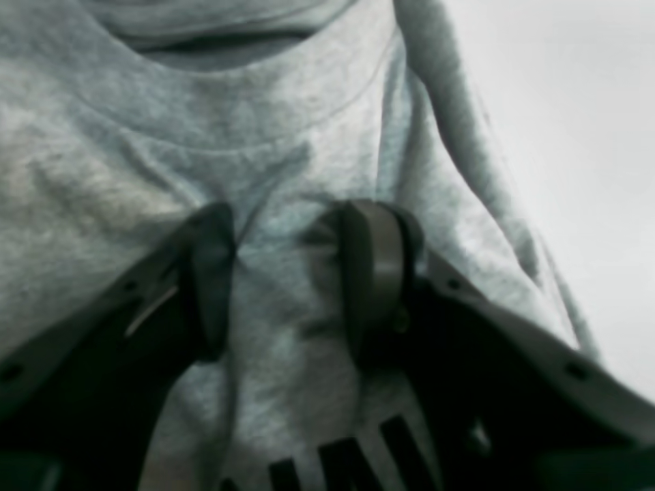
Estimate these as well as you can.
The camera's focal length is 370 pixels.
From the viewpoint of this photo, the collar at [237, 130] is 4 inches away.
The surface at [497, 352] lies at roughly 3 inches from the camera.
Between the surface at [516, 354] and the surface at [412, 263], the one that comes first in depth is the surface at [516, 354].
